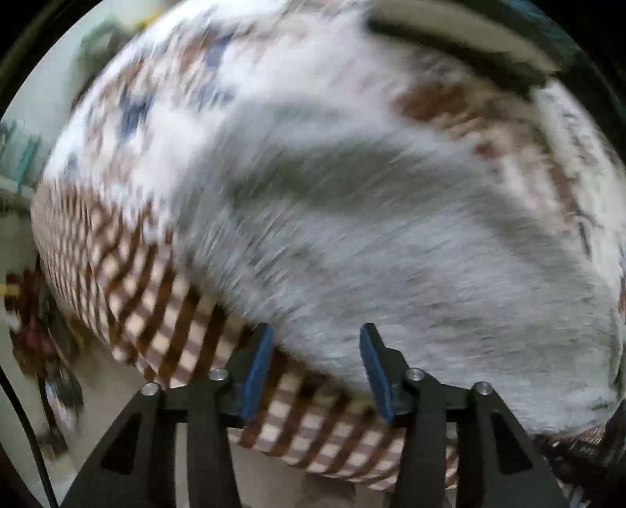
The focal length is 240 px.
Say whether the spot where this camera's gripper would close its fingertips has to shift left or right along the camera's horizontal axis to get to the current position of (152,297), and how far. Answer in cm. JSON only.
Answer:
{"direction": "left", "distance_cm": 13.1}

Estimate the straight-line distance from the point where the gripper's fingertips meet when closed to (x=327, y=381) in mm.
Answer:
50

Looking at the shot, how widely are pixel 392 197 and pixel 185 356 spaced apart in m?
0.192

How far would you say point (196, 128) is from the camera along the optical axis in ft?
0.655

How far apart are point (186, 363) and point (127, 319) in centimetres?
6.8

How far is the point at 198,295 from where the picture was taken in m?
0.162

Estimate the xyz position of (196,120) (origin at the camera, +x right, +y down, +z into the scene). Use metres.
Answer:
(-0.128, -0.158, 0.201)

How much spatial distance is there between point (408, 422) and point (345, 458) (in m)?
0.126

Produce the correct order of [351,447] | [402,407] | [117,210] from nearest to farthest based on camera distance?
[402,407] → [351,447] → [117,210]

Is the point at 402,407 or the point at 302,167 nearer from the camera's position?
the point at 402,407

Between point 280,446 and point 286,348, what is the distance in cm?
8.1

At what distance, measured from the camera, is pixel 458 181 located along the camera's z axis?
15.8 centimetres

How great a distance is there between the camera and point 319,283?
0.156m

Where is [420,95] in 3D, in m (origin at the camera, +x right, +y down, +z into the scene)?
(0.123, -0.199, 0.207)

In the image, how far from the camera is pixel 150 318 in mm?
155

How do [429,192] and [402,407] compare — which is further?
[429,192]

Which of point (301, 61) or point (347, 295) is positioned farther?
point (301, 61)

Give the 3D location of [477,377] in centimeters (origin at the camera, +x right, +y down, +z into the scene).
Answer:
(12.5, 8.6, 13.8)

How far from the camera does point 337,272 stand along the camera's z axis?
0.155m

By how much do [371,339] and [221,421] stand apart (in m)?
0.068

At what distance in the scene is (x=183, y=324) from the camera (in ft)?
0.513

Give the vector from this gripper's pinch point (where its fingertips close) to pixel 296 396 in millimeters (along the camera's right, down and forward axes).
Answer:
(-12, 56, 18)

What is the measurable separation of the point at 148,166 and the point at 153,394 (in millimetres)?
238

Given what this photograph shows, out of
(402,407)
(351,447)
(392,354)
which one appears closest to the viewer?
(402,407)

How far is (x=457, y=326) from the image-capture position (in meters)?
0.145

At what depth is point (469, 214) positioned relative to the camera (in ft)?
0.508

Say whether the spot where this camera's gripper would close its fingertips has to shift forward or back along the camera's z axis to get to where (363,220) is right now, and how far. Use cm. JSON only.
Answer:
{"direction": "forward", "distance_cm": 2.7}
